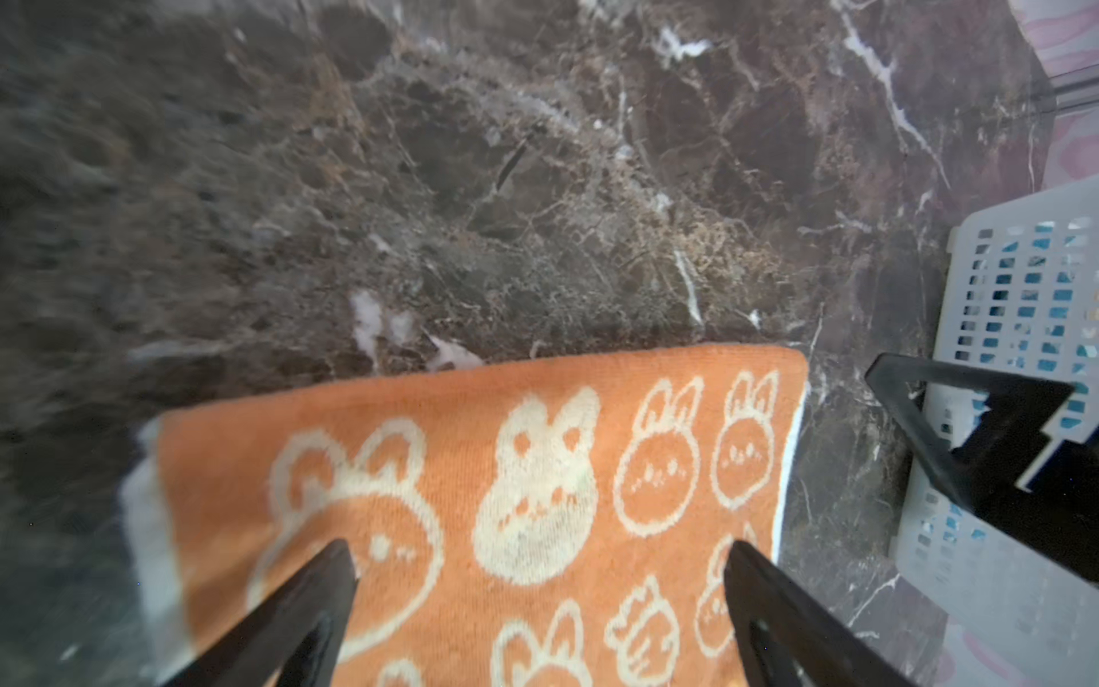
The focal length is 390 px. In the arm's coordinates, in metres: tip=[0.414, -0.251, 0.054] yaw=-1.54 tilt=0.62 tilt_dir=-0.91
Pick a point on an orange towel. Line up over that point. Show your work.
Orange towel: pixel (540, 499)
Where the gripper would land: (479, 504)
Offset right in the image ~ 0.023 m
Offset up in the image ~ -0.005 m
Image right, in the arm's axes = (cos(yaw), sin(yaw)) = (cos(-1.54), sin(-1.54)) = (0.031, -1.000)
Image up, in the arm's axes = (-sin(yaw), cos(yaw)) = (1.000, 0.031)
Move = offset right * image right + offset up * image up = 0.023 * (0.031, -1.000) + (-0.005) * (1.000, 0.031) = (-0.004, -0.023) m
New position = tip + move = (0.414, -0.251) + (-0.004, -0.023) = (0.410, -0.274) m
Distance to move = sqrt((-0.004)**2 + (-0.023)**2) = 0.023 m
Already lined up (within 0.02 m)? 0.023 >= 0.02, so no
